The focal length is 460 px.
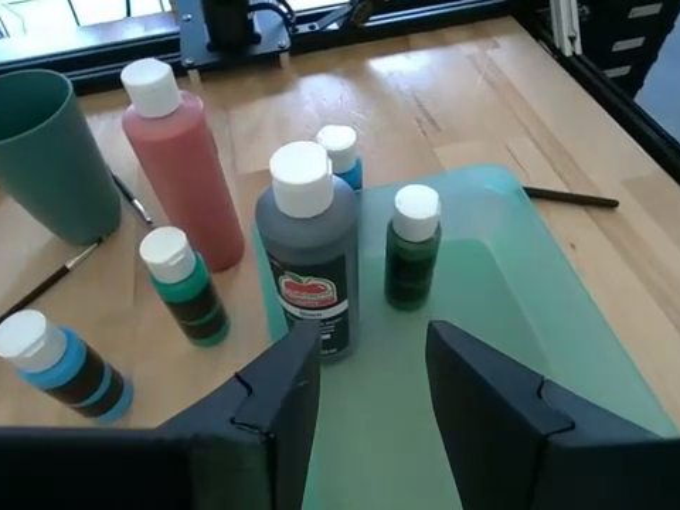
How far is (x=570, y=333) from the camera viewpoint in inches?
12.60

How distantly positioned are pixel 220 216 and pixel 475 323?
198mm

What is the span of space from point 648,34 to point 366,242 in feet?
1.879

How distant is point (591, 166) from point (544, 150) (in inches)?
1.68

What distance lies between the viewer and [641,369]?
0.304 meters

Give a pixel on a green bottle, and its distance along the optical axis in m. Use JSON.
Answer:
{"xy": [411, 248], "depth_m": 0.281}

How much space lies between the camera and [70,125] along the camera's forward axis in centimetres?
31.1

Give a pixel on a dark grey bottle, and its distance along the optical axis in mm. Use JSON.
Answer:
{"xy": [305, 248], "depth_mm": 210}

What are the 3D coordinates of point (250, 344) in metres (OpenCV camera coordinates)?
(-0.065, 0.065, 0.328)

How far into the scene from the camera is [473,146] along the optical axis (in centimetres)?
44.1

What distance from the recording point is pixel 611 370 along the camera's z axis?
0.304 m

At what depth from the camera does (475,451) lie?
0.078 m

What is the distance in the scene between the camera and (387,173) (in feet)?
1.396

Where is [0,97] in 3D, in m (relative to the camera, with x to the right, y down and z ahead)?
(-0.250, -0.117, 0.330)

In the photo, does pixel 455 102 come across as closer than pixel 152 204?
No

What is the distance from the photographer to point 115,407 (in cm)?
29.1

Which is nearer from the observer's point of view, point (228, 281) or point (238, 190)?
point (228, 281)

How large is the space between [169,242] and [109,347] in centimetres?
12.6

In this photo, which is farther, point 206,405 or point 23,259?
point 23,259
